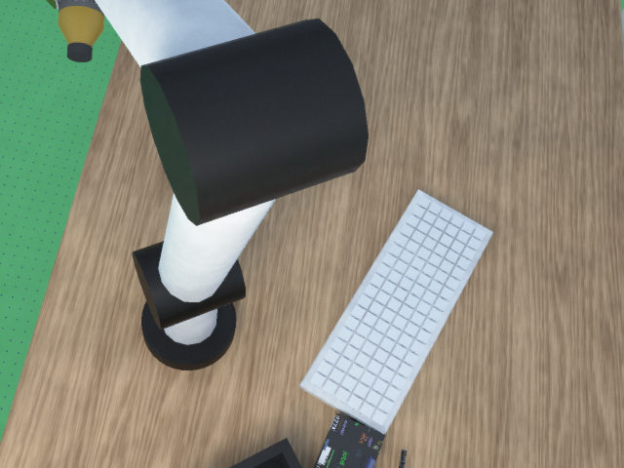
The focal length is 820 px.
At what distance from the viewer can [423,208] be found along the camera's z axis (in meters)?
1.23

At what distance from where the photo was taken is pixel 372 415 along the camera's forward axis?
1.08 m

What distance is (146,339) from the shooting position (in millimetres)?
1066

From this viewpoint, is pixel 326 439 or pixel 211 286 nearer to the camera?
pixel 211 286

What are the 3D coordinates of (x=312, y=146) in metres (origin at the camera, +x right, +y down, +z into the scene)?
(0.000, -0.048, 0.449)

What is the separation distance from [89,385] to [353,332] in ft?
1.18

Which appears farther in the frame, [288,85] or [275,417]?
[275,417]

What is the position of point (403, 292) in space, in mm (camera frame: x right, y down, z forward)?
(130, 83, 1160)

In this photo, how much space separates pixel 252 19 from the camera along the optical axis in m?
1.35

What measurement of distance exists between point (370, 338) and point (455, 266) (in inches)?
6.82

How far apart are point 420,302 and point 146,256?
426mm

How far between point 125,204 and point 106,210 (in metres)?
0.03

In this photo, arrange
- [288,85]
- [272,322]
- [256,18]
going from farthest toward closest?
1. [256,18]
2. [272,322]
3. [288,85]

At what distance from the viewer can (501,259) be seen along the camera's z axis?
4.011 feet

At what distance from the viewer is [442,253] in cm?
119.5

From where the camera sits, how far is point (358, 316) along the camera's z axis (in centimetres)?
113.5

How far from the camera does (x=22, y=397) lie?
3.428 feet
